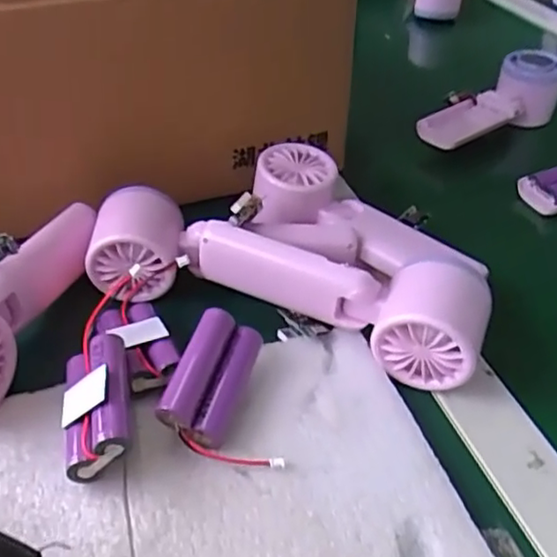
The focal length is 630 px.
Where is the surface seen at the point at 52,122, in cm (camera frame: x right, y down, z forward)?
(-21.9, -15.1, 60.0)

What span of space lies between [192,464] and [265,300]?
4.52 inches

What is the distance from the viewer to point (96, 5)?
370 mm

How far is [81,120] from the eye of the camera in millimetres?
599

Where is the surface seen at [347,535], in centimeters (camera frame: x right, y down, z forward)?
(3.0, 11.2, 27.9)

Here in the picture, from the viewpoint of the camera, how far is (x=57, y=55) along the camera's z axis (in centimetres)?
46.6

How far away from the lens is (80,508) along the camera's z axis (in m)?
0.281

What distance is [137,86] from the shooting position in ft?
1.798

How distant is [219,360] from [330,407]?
0.205 feet

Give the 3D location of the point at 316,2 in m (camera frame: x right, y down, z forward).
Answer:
(0.028, -0.202, 0.462)

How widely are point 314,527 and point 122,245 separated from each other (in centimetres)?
19.2

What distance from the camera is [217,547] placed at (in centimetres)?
27.1

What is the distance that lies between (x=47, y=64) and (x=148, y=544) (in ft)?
1.225

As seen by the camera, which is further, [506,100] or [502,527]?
[506,100]

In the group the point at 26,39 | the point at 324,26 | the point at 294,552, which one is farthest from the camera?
the point at 324,26

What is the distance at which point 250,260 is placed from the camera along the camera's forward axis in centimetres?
36.5

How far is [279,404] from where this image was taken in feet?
1.067

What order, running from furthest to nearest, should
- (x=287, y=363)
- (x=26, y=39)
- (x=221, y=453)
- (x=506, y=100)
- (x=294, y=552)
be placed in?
(x=506, y=100), (x=26, y=39), (x=287, y=363), (x=221, y=453), (x=294, y=552)

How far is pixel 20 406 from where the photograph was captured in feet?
1.069

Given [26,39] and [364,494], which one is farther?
[26,39]

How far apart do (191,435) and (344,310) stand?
113mm

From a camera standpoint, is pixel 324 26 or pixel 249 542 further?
pixel 324 26

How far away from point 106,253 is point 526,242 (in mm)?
326
